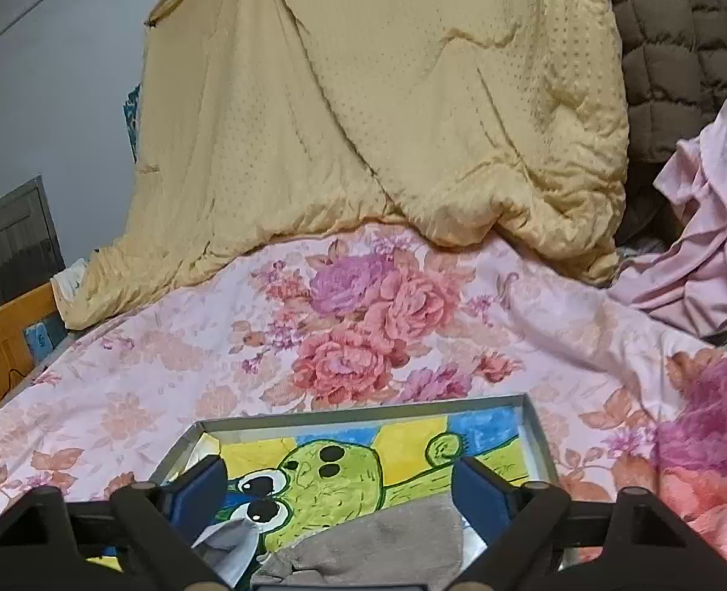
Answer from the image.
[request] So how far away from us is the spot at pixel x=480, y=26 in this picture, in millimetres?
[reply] About 834 mm.
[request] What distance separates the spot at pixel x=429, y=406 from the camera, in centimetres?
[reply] The depth is 43 cm.
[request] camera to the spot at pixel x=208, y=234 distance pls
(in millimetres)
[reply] Somewhere near 860 mm.
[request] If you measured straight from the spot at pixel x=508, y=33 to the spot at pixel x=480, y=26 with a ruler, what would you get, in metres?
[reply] roughly 0.07 m
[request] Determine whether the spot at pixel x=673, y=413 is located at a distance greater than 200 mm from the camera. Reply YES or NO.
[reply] YES
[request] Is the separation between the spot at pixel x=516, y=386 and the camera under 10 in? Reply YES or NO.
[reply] NO
